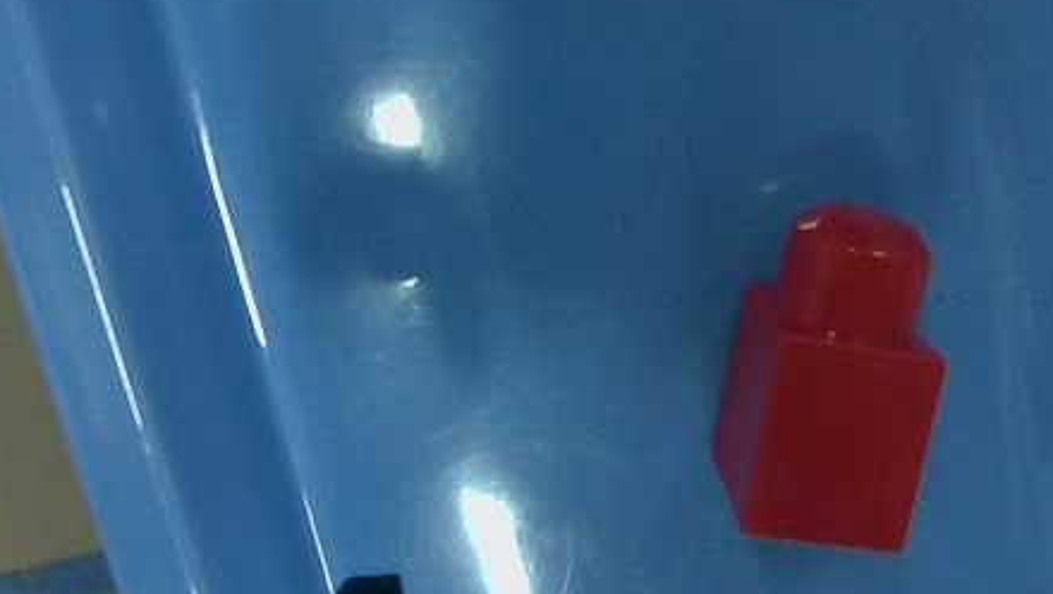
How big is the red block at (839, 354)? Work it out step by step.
True span ~ 6.0 cm
Endpoints: (799, 539), (871, 212)
Span in pixels = sqrt((871 - 799)**2 + (539 - 212)**2) = 335 px
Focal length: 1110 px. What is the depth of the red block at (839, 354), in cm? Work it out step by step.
Depth = focal length * true span / span in pixels = 1110 * 6.0 / 335 = 19.9 cm
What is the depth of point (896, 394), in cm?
19.4
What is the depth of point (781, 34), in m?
0.208
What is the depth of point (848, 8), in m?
0.209
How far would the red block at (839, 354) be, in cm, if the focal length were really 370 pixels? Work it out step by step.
Depth = focal length * true span / span in pixels = 370 * 6.0 / 335 = 6.6 cm
